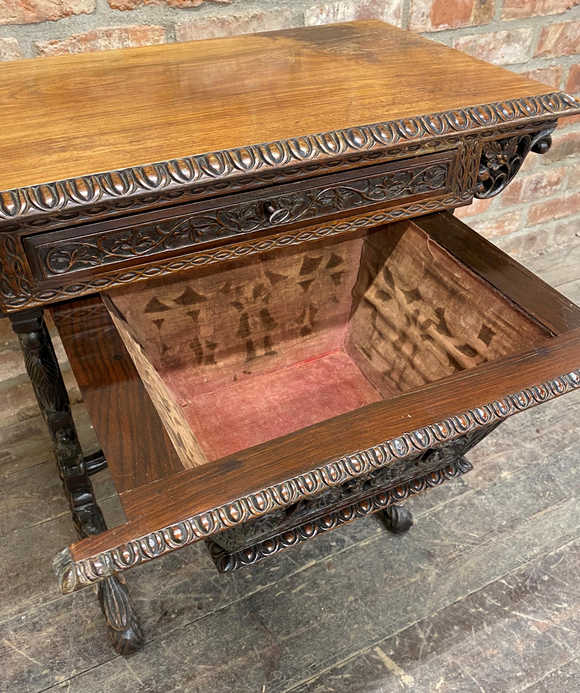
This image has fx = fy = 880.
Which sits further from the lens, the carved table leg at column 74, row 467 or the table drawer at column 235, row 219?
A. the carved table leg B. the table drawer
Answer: A
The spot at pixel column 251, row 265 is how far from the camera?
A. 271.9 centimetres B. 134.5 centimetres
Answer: B
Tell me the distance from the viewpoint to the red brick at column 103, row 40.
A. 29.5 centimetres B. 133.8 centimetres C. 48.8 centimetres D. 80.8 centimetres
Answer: B
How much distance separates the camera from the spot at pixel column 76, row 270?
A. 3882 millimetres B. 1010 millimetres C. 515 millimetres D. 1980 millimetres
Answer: B
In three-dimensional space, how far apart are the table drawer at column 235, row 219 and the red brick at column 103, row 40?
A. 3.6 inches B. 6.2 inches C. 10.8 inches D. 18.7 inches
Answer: D
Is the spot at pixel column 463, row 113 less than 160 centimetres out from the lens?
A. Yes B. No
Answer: A
